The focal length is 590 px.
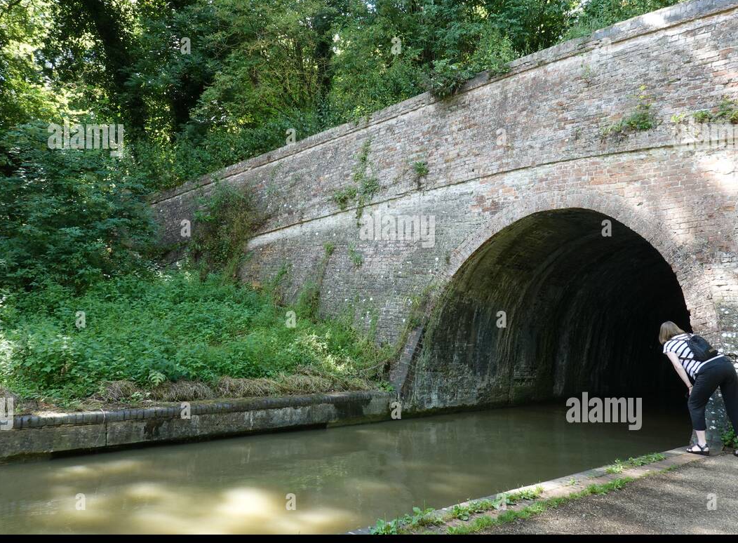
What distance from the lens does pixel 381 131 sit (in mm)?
11293

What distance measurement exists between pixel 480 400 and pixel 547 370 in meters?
2.03

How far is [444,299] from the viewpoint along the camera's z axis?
972cm

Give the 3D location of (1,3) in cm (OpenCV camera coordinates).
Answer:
(-1018, -743, 1667)

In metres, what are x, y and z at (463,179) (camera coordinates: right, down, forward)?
(1.57, -1.52, 9.63)

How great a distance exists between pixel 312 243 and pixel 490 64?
17.2ft

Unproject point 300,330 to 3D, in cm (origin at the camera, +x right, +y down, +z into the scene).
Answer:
(-122, 105, 1068)

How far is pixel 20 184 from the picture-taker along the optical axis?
11.2 m

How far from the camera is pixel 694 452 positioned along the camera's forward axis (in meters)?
5.91

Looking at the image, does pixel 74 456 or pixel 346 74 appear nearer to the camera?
pixel 74 456

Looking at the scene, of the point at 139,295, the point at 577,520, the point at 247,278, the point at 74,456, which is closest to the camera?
the point at 577,520

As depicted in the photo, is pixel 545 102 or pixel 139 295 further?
pixel 139 295

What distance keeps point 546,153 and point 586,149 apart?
2.18 ft

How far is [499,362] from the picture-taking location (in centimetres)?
1111

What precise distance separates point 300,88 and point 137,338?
39.5ft

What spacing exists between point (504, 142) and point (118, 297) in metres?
7.25

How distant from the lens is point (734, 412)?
5745 millimetres

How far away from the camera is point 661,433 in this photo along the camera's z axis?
31.6 ft

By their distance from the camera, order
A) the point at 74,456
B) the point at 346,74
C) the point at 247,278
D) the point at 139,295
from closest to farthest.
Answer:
the point at 74,456
the point at 139,295
the point at 247,278
the point at 346,74

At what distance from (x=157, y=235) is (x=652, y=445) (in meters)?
11.9

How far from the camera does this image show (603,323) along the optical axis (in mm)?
12831

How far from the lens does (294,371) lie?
30.0 feet
